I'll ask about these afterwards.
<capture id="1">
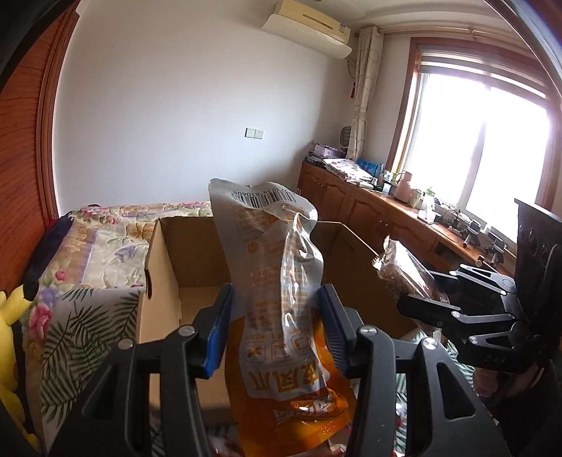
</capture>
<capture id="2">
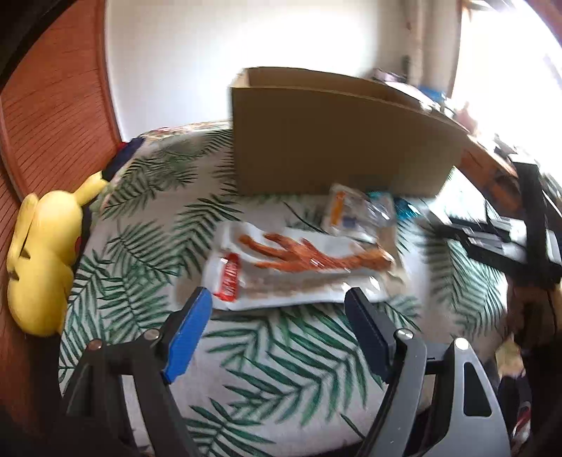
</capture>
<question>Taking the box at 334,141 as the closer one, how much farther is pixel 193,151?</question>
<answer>About 0.125 m.</answer>
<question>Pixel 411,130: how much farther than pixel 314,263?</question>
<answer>About 0.024 m.</answer>
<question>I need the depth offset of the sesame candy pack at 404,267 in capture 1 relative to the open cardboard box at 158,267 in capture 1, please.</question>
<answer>About -0.066 m.</answer>
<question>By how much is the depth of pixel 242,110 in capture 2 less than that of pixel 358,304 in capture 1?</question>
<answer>0.161 m.</answer>
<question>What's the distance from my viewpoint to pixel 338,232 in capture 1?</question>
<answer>About 0.377 m.</answer>
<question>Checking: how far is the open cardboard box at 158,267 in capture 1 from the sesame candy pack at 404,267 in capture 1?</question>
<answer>About 0.243 m.</answer>
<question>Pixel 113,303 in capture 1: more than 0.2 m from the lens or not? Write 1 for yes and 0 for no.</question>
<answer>1</answer>
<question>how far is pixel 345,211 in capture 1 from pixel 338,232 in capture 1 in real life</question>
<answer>About 1.414 m.</answer>
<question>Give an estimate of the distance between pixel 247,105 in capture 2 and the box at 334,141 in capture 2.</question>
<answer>About 0.090 m.</answer>
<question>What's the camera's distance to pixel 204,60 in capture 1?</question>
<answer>About 1.245 m.</answer>
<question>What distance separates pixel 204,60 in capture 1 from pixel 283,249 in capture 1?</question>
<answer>About 1.908 m.</answer>
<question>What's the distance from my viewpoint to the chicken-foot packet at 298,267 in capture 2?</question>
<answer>About 0.154 m.</answer>
